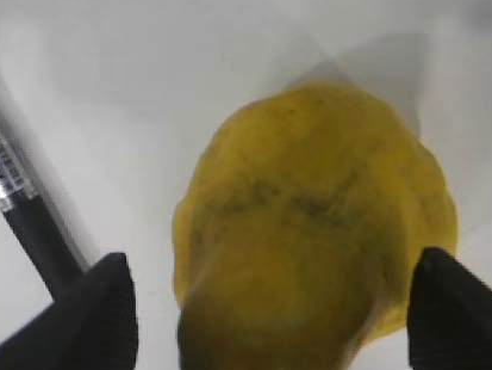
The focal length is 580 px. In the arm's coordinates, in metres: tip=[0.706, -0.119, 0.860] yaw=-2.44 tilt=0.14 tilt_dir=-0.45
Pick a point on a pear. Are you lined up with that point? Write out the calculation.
Pear: pixel (313, 240)
Where the gripper would land: (268, 267)
Gap right in the picture ~ 0.009 m
Gap up in the picture ~ 0.009 m
Picture right, in the arm's axes = (cos(yaw), sin(yaw)) = (cos(-2.44), sin(-2.44)) = (-0.764, -0.645)
Picture up, in the arm's axes = (-sin(yaw), cos(yaw)) = (0.645, -0.764)
Move = gap right * picture right + gap up * picture up = 0.009 * (-0.764, -0.645) + 0.009 * (0.645, -0.764) = (-0.001, -0.013) m
Goal = tip + move = (0.706, -0.119) + (-0.001, -0.013) = (0.705, -0.132) m
Length of the move = sqrt((-0.001)**2 + (-0.013)**2) = 0.013 m
Lined up (within 0.02 m)? 0.013 < 0.02, so yes
